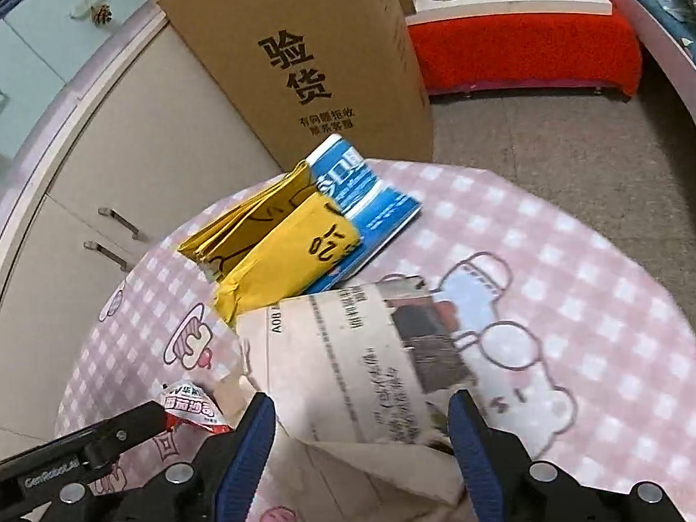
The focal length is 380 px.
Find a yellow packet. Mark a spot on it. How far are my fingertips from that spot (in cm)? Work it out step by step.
Where the fingertips would meet: at (365, 407), depth: about 12.9 cm
Yellow packet: at (313, 240), depth: about 19.9 cm
Forward = object depth - fingertip depth = 19.9 - 12.9 = 7.0 cm
Right of the fingertips: about -2.7 cm
Down from the fingertips: about -6.9 cm
Straight-line distance = sqrt(forward^2 + right^2 + down^2) = sqrt(7.0^2 + (-2.7)^2 + (-6.9)^2) = 10.2 cm
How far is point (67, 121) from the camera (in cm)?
53.5
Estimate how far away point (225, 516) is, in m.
0.067
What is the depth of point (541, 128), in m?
1.071
